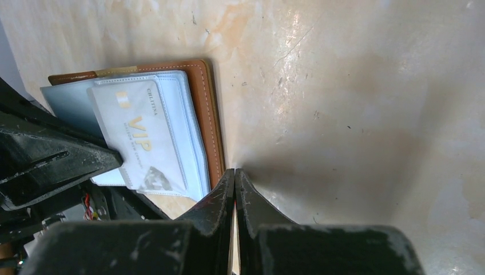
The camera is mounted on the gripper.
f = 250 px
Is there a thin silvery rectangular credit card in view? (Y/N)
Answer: Y
